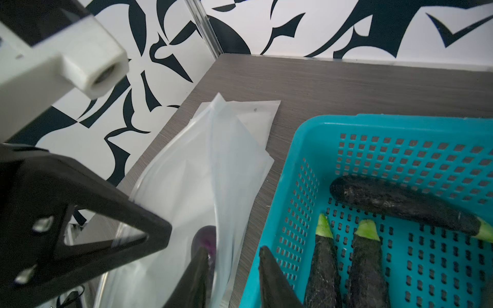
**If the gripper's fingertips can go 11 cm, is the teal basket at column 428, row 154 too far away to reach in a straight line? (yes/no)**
Yes.

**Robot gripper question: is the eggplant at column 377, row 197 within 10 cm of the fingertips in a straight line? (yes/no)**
No.

